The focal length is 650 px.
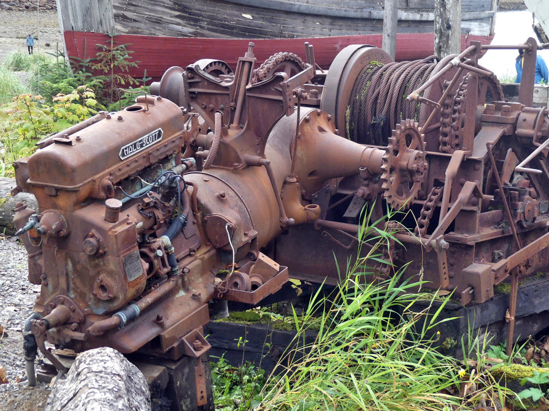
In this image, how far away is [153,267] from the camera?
3.16m

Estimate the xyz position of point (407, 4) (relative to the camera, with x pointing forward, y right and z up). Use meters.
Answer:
(15.17, 3.15, 4.77)

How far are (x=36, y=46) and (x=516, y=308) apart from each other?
61.7ft

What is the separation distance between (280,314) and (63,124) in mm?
4162

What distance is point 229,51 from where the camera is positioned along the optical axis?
40.2 feet

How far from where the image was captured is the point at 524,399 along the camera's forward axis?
3717 mm

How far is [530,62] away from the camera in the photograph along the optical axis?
5014 millimetres

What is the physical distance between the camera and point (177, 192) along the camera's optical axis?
3.32m

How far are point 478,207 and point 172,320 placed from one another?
221 cm

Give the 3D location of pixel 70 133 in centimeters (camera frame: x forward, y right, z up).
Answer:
(320, -100, 36)

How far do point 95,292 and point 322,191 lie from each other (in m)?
2.17

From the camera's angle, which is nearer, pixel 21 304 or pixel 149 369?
pixel 149 369

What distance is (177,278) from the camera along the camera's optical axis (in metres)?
3.30

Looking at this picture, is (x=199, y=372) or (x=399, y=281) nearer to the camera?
(x=199, y=372)

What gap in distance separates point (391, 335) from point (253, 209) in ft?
3.63

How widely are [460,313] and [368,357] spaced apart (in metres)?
1.11

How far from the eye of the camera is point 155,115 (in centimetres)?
335

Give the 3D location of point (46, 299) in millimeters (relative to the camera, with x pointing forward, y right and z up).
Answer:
(3110, -1078, -447)

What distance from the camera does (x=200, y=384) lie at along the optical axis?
3269 mm

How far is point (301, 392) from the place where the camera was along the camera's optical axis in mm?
3241

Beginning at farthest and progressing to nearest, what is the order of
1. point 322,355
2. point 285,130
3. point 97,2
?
point 97,2, point 285,130, point 322,355

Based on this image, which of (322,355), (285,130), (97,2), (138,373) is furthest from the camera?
(97,2)

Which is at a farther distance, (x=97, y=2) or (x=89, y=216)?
(x=97, y=2)
